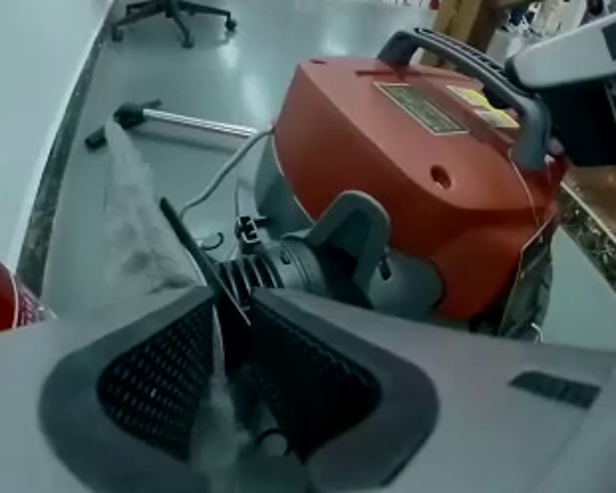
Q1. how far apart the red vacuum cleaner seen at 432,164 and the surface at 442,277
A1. Measured point to point, the red vacuum cleaner seen at 432,164 and the surface at 442,277 are 6.2 centimeters apart.

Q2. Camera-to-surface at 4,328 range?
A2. The depth at the surface at 4,328 is 15.0 centimeters.

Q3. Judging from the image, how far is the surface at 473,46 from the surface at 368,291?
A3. The segment joining the surface at 473,46 and the surface at 368,291 has a length of 105.7 centimeters.

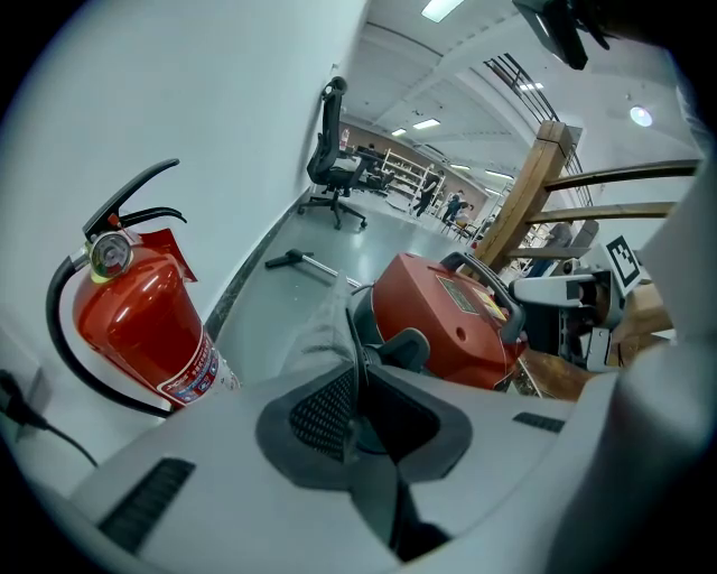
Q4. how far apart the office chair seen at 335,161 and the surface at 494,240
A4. Measured point to point, the office chair seen at 335,161 and the surface at 494,240 are 118.9 centimeters apart.

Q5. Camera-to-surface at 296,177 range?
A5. The depth at the surface at 296,177 is 113.8 centimeters.

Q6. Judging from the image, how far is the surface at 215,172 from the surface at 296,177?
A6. The segment joining the surface at 215,172 and the surface at 296,177 has a length of 103.9 centimeters.

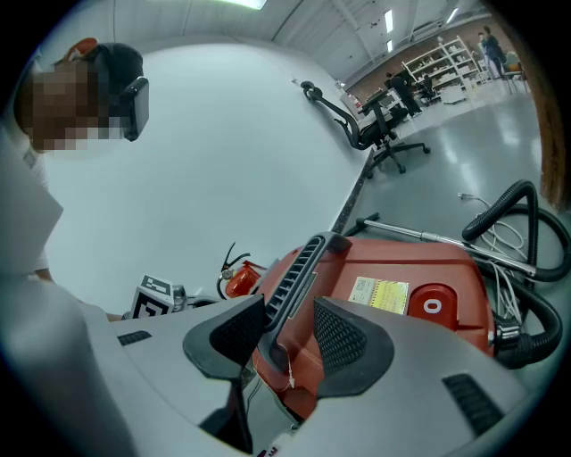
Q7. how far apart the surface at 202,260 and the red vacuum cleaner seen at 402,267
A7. Measured point to point, the surface at 202,260 and the red vacuum cleaner seen at 402,267 are 56.5 centimeters apart.

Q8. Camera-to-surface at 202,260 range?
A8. The depth at the surface at 202,260 is 45.9 centimeters.

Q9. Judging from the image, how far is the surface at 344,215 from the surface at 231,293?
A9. The segment joining the surface at 344,215 and the surface at 231,293 has a length of 87.1 centimeters.

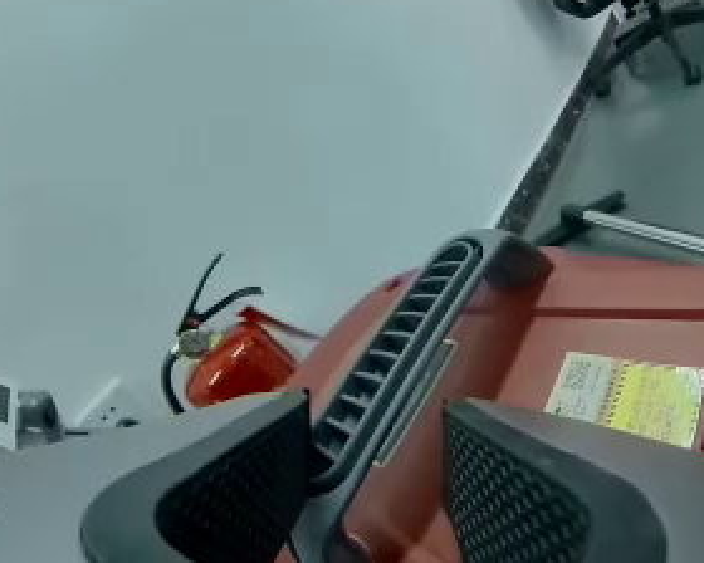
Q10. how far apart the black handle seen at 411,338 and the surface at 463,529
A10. Measured point to point, the black handle seen at 411,338 and the surface at 463,529 are 5.8 centimeters apart.

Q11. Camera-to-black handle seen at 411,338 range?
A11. The depth at the black handle seen at 411,338 is 11.9 centimeters.

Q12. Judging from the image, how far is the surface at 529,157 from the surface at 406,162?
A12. The segment joining the surface at 529,157 and the surface at 406,162 has a length of 45.1 centimeters.

